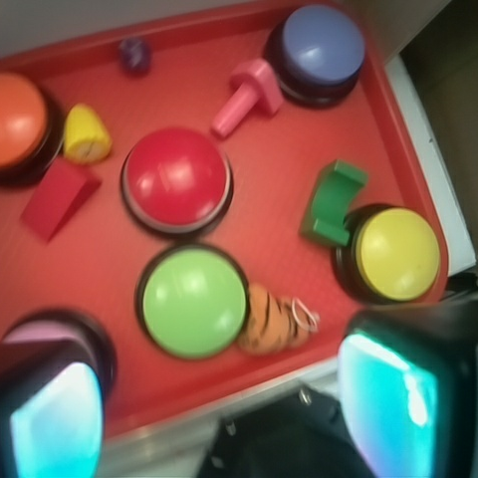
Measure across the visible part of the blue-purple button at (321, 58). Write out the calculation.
Actual size ≈ 8.1 cm
Endpoints: (284, 21), (352, 89)
Apparent size = √((352 - 284)² + (89 - 21)²) = 96 px
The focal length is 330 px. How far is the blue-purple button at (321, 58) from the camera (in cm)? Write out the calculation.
Depth = focal length × actual size / apparent size = 330 × 8.1 / 96 = 27.8 cm
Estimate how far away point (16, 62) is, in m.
0.253
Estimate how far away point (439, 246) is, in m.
0.279
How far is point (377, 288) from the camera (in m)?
0.249
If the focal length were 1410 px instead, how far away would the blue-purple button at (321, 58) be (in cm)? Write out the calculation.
Depth = focal length × actual size / apparent size = 1410 × 8.1 / 96 = 119.0 cm
